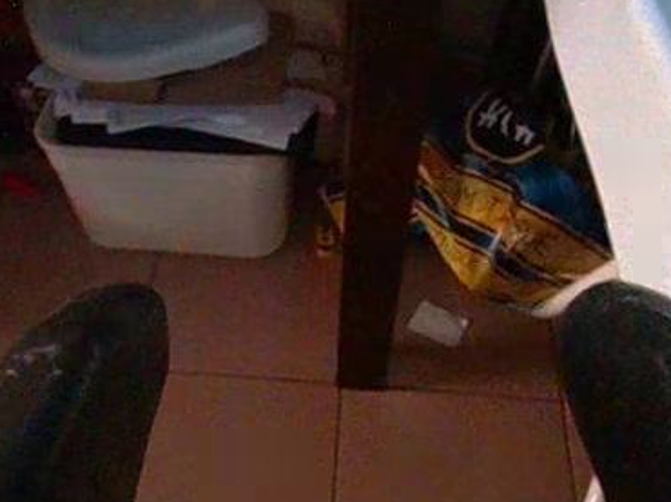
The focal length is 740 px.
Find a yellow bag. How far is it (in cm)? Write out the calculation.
Position in the image: (505, 211)
Endpoints: (440, 125), (564, 290)
Apparent span = √((564 - 440)² + (290 - 125)²) = 206 px
Actual span ≈ 24.1 cm
Distance from the camera = focal length × actual span / apparent span = 740 × 24.1 / 206 = 86.6 cm
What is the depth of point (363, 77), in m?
0.576
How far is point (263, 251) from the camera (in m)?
1.035
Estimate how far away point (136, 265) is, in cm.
101.5
